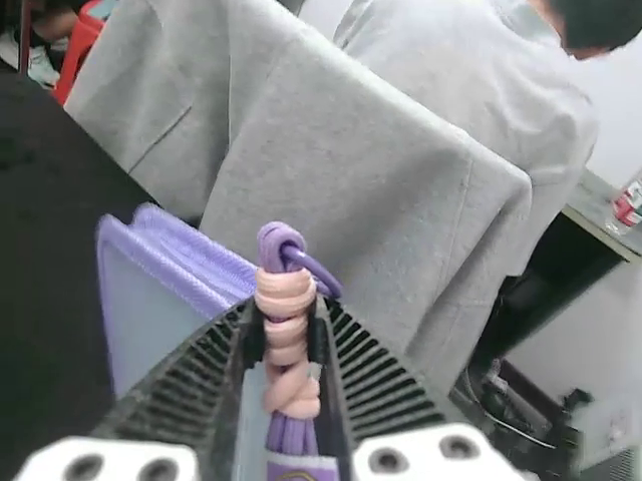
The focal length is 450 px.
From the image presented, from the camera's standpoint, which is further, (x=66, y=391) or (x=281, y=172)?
(x=281, y=172)

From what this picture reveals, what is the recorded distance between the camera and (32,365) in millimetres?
323

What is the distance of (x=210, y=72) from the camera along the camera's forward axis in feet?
1.77

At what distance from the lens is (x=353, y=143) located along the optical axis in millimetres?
472

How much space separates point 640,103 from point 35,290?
5.683ft

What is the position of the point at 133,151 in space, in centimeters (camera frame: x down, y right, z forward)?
(-10.5, -22.6, 56.8)

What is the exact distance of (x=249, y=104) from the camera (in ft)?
1.70

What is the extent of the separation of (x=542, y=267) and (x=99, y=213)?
138.4 cm

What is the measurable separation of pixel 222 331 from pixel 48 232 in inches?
14.21

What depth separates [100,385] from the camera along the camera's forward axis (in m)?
0.33

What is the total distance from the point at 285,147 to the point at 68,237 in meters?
0.23

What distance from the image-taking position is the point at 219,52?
0.53 metres

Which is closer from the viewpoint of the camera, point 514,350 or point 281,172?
point 281,172

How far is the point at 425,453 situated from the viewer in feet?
0.24

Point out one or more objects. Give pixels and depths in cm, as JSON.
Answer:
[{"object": "grey jacket", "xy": [331, 170], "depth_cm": 48.9}]

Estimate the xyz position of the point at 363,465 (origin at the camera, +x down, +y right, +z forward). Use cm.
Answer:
(3.6, 0.8, 7.2)

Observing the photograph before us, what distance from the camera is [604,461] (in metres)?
1.23

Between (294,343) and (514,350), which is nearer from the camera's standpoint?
(294,343)
